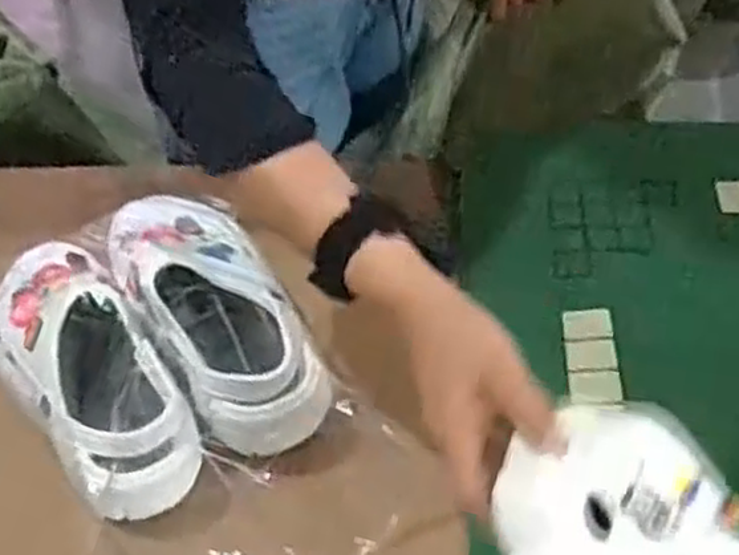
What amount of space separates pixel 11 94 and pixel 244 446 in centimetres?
55.1

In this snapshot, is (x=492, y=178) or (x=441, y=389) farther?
(x=492, y=178)

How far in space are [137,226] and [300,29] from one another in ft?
0.92

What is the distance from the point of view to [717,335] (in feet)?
2.60

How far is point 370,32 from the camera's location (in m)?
0.97

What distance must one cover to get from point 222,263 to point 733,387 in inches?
16.30

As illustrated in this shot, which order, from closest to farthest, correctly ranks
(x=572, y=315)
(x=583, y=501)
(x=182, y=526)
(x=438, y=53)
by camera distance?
1. (x=583, y=501)
2. (x=182, y=526)
3. (x=572, y=315)
4. (x=438, y=53)

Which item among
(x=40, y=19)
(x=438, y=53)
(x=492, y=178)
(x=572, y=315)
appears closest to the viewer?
(x=572, y=315)

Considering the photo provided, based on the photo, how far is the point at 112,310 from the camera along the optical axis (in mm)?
676

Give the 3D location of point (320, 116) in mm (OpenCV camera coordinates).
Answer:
(-51, -169, 992)

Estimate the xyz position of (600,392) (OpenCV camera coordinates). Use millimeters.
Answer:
(179, 89, 734)

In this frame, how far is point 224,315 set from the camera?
2.269ft

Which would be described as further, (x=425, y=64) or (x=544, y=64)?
(x=544, y=64)

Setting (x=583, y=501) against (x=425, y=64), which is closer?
(x=583, y=501)

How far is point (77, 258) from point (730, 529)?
1.702ft

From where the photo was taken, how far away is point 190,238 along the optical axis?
74.4 centimetres

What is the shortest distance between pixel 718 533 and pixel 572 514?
71mm

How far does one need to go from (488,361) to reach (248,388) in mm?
242

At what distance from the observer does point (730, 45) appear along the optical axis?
2132mm

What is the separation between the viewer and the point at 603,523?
0.45 metres

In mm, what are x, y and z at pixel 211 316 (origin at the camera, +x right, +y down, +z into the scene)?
(-116, 29, 692)

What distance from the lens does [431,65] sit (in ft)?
3.37

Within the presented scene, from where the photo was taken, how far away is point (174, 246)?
2.390 feet
